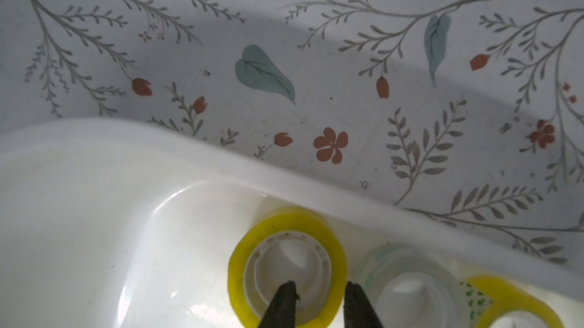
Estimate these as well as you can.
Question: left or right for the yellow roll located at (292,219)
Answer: left

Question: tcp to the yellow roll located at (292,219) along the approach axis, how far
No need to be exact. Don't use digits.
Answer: two centimetres

